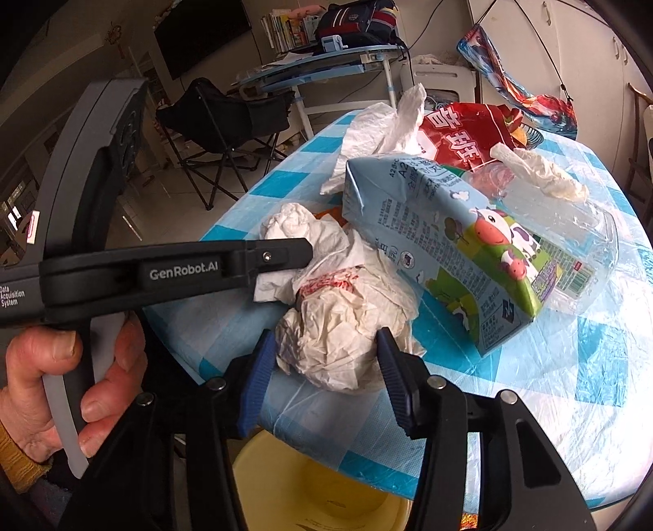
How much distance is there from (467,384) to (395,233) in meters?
0.089

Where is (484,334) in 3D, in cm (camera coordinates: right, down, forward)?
(7.3, 2.8, 9.7)

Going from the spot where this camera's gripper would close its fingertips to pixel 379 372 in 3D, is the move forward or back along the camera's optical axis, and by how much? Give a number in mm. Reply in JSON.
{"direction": "back", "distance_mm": 23}

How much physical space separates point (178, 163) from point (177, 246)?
2.915 m

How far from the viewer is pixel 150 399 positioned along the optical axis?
6.0cm

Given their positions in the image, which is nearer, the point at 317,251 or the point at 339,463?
the point at 339,463

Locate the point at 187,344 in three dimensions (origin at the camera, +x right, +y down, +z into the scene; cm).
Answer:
(-10.0, 5.1, 15.7)

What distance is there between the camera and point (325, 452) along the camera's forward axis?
0.098 meters

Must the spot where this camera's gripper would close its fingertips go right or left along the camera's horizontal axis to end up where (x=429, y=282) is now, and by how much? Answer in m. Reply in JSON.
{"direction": "right", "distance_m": 0.056}

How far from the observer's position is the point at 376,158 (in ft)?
0.395

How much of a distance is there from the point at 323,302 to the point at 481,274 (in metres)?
0.071

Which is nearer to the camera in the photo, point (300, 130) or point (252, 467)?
point (252, 467)

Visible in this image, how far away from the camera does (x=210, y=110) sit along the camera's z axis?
732mm

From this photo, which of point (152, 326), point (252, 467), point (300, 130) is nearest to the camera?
point (152, 326)

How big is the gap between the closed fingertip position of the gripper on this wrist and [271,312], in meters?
0.049

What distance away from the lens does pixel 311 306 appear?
0.366 feet

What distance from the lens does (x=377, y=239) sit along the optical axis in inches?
5.80

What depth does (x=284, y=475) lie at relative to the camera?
12.68 inches

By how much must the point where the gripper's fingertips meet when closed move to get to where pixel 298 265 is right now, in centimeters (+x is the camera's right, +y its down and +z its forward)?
(-1.7, -4.1, 1.7)

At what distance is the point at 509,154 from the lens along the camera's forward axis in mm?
98

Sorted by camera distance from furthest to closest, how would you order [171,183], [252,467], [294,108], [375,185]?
[171,183] > [294,108] > [252,467] > [375,185]

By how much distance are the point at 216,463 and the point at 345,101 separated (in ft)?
5.462

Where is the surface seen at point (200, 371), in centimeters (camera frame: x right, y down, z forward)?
(-8.4, 6.5, 14.3)

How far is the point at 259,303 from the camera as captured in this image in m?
0.167

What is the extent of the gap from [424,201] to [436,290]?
0.166 ft

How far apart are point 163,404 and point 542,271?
147mm

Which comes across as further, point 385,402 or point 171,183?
point 171,183
